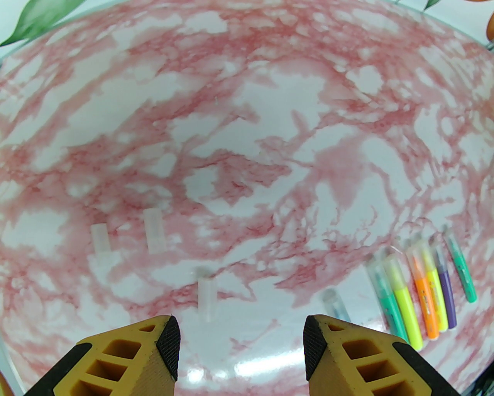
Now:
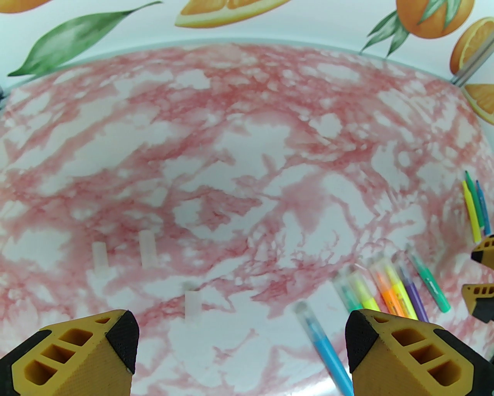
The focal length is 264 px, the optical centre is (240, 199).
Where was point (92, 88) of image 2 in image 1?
[87, 43]
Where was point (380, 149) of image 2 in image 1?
[423, 112]
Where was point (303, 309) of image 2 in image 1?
[332, 298]
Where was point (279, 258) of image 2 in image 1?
[309, 238]
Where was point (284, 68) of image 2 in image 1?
[314, 10]
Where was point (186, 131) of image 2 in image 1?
[199, 83]
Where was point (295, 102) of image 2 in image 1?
[329, 50]
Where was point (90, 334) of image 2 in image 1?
on the gripper
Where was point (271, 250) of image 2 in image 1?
[301, 229]
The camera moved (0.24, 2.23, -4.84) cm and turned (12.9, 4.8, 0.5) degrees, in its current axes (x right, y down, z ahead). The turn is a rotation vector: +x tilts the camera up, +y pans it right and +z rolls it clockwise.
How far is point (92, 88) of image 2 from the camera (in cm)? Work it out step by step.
Match in image 1: (87, 43)
Lens distortion: too large to triangulate
Estimated depth ≈ 29.2 cm
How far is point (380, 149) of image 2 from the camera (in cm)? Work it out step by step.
Match in image 1: (423, 112)
Lens distortion: too large to triangulate
Estimated depth ≈ 32.8 cm
